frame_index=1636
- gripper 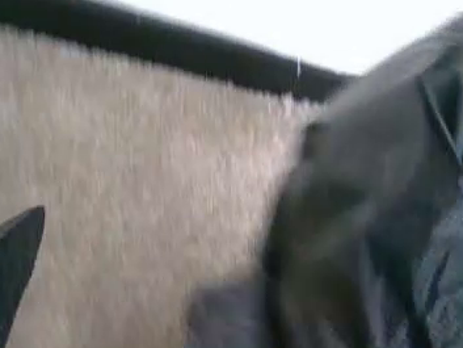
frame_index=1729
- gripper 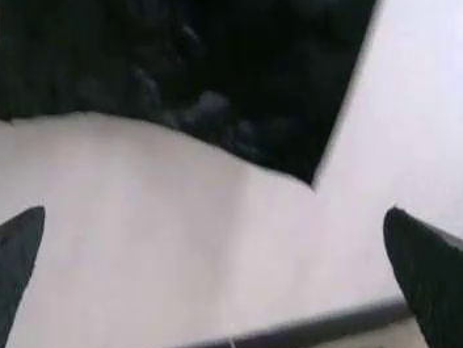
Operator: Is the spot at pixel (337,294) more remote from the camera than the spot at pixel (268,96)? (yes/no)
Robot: Yes.
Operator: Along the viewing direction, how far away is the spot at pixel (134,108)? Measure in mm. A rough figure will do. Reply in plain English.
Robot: It's about 391 mm away.
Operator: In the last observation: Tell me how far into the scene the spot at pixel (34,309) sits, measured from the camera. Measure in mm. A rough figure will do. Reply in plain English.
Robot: About 418 mm from the camera.
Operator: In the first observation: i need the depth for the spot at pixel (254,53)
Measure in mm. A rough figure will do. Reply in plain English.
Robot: I'd estimate 570 mm.
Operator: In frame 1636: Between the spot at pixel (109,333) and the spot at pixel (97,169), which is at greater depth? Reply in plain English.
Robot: I'd go with the spot at pixel (97,169).
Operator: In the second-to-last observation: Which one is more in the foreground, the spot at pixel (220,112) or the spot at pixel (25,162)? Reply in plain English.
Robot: That's the spot at pixel (25,162).
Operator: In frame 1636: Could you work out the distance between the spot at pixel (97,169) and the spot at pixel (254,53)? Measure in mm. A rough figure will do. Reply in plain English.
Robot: ~249 mm
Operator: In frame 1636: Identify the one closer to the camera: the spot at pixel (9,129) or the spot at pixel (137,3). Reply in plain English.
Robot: That's the spot at pixel (9,129).
